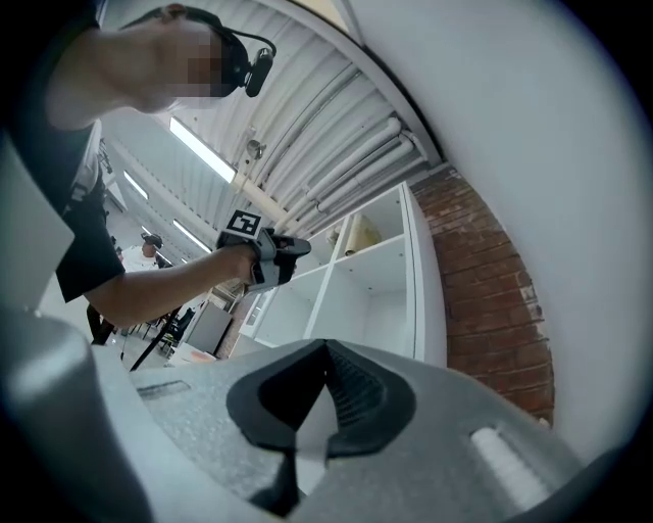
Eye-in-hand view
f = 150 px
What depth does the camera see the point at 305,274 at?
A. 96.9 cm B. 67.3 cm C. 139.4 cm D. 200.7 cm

B. 67.3 cm

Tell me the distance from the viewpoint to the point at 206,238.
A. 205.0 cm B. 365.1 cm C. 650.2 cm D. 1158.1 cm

B. 365.1 cm

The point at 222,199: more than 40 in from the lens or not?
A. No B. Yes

B. Yes

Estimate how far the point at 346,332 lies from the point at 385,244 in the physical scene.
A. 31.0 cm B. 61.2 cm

A. 31.0 cm

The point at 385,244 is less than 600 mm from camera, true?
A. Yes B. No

A. Yes

